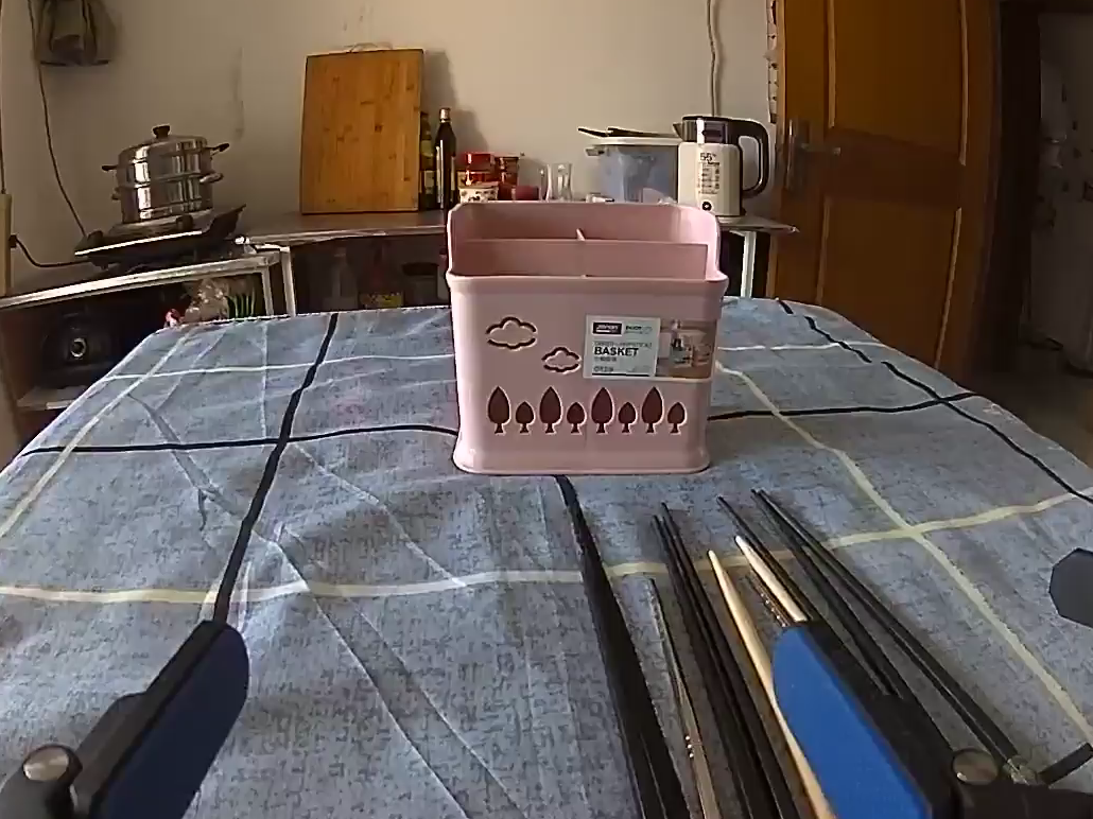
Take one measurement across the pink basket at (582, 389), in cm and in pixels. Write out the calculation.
True size ≈ 13.8 cm
Opposite edges: (454, 340), (717, 338)
Apparent size = √((717 - 454)² + (340 - 338)²) = 263 px
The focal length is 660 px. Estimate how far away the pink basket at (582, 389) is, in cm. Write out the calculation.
Distance = focal length · true size / apparent size = 660 · 13.8 / 263 = 34.6 cm
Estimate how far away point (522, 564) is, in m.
0.280
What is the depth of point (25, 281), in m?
1.210
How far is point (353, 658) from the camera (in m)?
0.226
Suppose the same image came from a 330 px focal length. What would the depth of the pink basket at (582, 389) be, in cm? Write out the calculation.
Distance = focal length · true size / apparent size = 330 · 13.8 / 263 = 17.3 cm
